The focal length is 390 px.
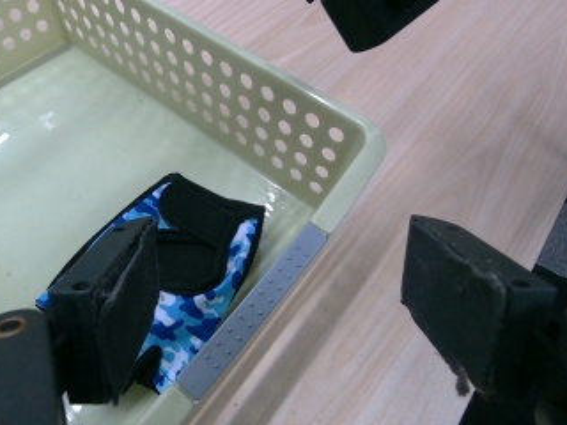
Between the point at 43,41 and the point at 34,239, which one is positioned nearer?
the point at 34,239

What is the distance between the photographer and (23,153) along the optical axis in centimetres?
25.4

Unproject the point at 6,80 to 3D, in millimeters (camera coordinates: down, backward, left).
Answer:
(-104, -284, 218)

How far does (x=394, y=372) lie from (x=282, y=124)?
0.151m

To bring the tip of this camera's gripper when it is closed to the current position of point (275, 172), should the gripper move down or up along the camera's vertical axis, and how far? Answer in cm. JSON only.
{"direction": "up", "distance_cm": 3.4}

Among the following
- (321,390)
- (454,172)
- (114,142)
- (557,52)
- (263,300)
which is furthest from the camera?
(557,52)

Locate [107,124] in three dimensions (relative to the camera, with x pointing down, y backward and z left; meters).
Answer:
(-0.065, -0.274, 0.131)

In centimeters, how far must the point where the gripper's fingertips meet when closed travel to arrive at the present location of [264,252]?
12.6

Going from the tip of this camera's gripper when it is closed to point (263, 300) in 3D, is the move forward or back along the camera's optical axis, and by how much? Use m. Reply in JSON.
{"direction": "forward", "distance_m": 0.027}

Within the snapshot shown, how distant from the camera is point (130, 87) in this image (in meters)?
0.293

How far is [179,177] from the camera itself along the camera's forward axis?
0.228m

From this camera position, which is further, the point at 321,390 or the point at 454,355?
the point at 321,390

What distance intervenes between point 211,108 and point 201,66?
0.030 metres

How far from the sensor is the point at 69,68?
0.297m

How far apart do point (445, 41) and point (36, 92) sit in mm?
359

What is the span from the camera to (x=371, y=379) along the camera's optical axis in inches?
8.32

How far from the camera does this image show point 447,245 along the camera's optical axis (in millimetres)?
84

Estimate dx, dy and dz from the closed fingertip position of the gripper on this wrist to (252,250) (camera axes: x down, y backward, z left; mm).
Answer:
(13, -95, 17)

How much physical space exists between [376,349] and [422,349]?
0.087 ft

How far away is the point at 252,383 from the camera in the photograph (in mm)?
202

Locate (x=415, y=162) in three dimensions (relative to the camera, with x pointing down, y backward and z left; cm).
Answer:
(-3.7, -29.2, -9.6)

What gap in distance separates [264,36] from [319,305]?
24.7 centimetres

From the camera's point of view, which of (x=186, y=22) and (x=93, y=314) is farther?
(x=186, y=22)

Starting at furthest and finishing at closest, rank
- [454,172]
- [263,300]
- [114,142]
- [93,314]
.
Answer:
[454,172] → [114,142] → [263,300] → [93,314]

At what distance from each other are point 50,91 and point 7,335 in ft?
0.939

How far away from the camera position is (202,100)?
0.831 ft

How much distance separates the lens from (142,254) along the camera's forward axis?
3.31 inches
